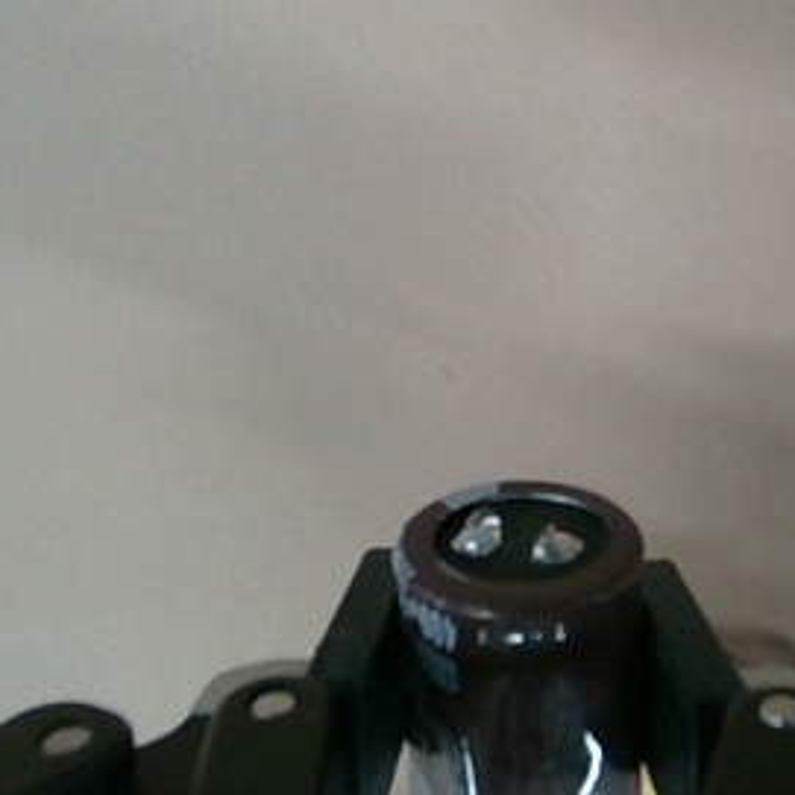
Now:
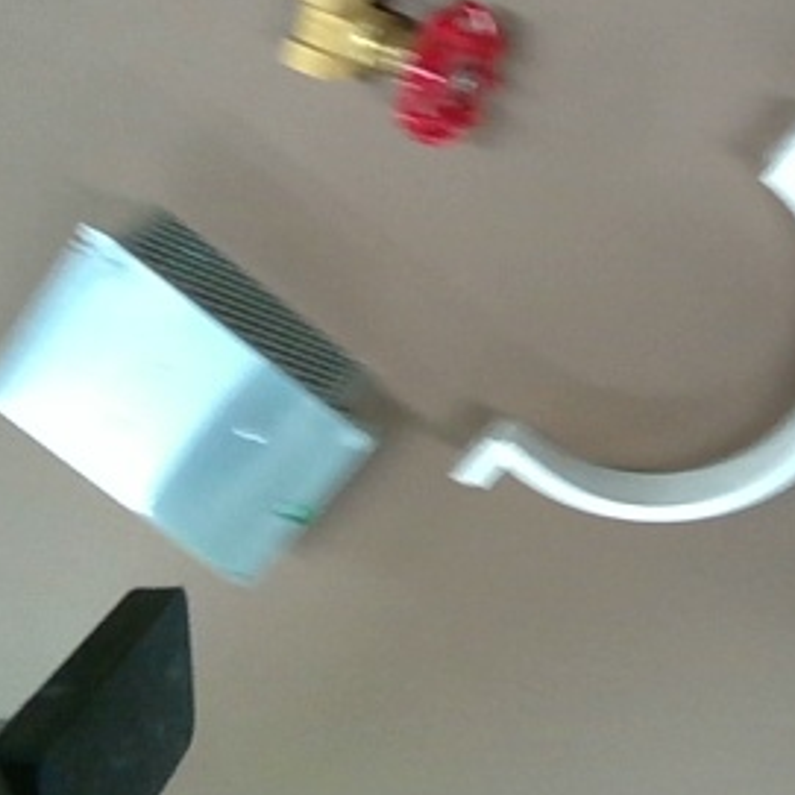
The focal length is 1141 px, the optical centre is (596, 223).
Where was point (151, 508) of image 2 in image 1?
out of view
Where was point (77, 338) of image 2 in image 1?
out of view
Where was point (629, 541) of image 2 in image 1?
out of view
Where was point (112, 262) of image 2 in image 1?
out of view
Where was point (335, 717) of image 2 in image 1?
out of view
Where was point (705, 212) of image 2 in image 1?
out of view
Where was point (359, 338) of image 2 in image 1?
out of view
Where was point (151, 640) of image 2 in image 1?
on the gripper
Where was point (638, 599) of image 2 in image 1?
out of view
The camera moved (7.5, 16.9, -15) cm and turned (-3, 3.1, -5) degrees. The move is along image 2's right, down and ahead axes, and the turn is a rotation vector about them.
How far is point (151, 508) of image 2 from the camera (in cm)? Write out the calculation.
In image 1: out of view, so can't triangulate
Depth by eye ≈ 45.8 cm
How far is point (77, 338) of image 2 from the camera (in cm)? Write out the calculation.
In image 1: out of view, so can't triangulate
Depth by eye ≈ 43.5 cm
